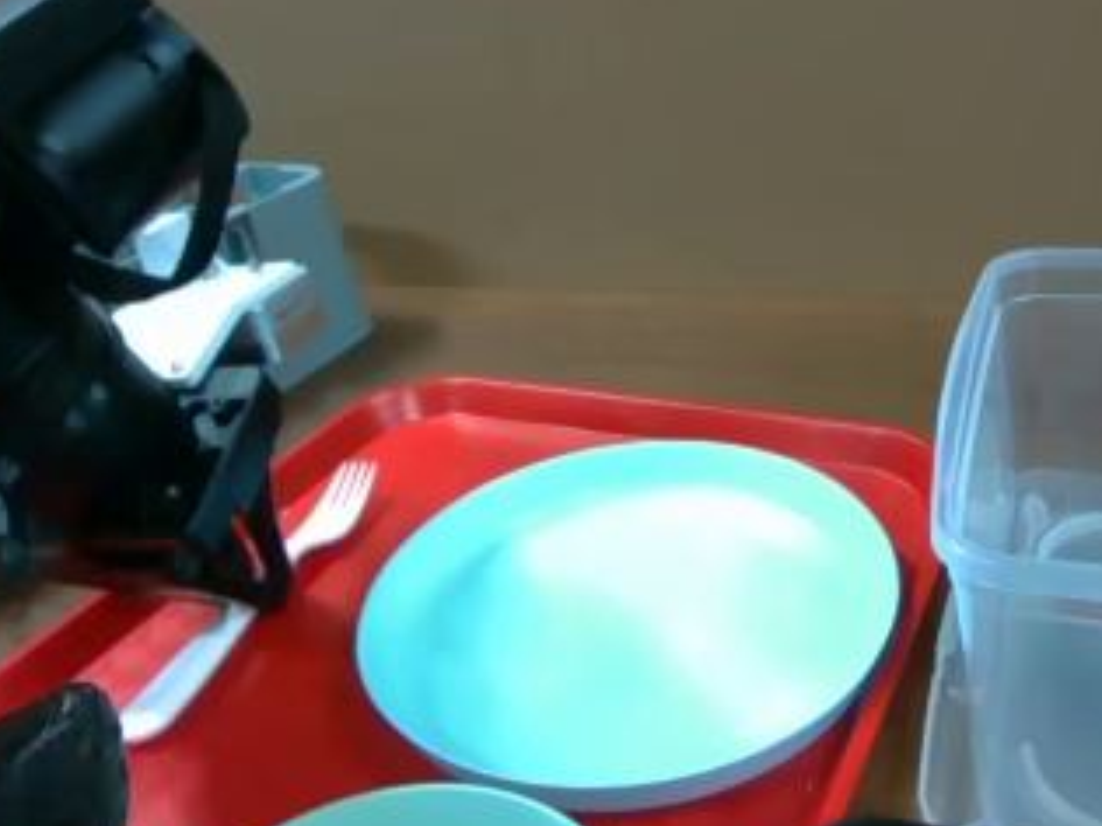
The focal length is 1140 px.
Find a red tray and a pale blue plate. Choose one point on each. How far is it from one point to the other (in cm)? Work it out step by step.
Red tray: pixel (278, 747), depth ≈ 36.4 cm
Pale blue plate: pixel (627, 621), depth ≈ 39.7 cm
Gap in the image plane ≈ 11.6 cm
Depth gap = 39.7 - 36.4 = 3.3 cm
Straight-line distance = √(gap in the image plane² + depth gap²) = √(11.6² + 3.3²) = 12.1 cm
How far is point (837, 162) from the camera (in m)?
0.604
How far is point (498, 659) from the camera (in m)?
0.386
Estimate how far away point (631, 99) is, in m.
0.628
